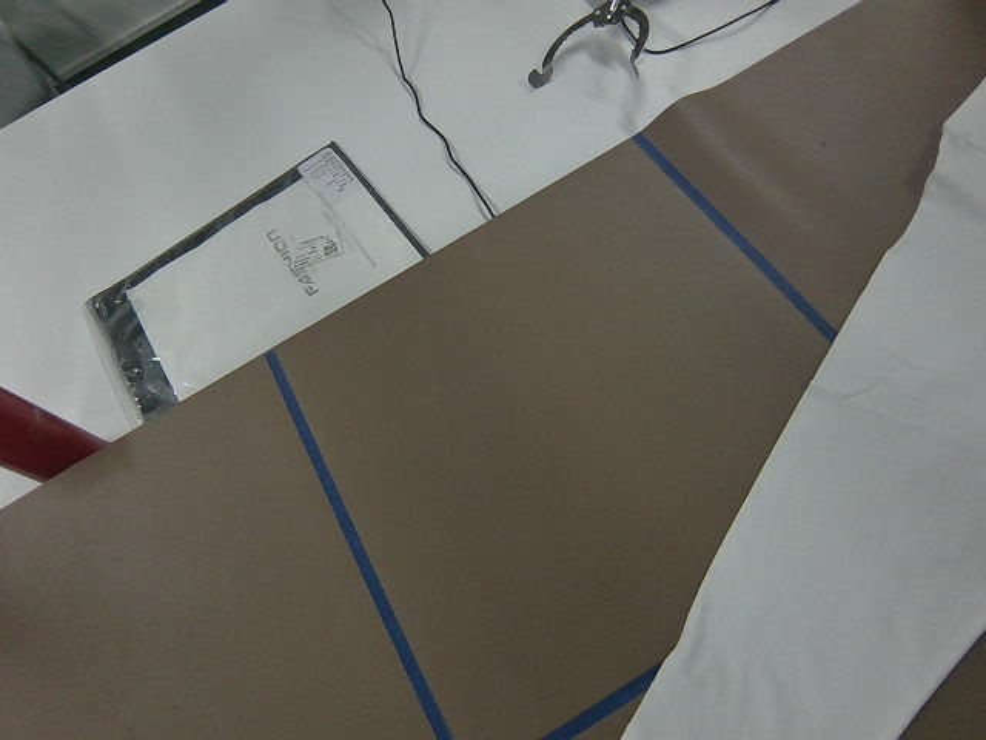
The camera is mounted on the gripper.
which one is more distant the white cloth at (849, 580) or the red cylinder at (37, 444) The red cylinder
